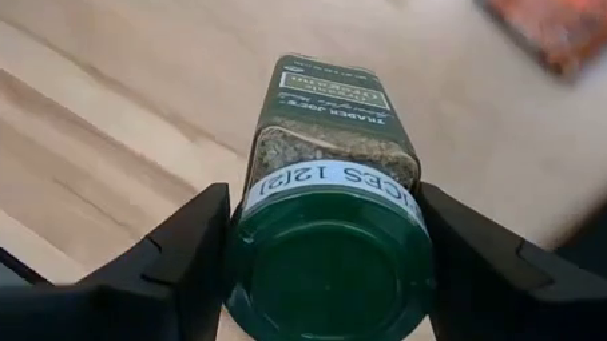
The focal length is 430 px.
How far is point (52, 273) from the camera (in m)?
0.419
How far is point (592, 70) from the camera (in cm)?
24.0
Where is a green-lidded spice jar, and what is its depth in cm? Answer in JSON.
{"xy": [330, 262], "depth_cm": 8.3}
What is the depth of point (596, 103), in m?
0.243
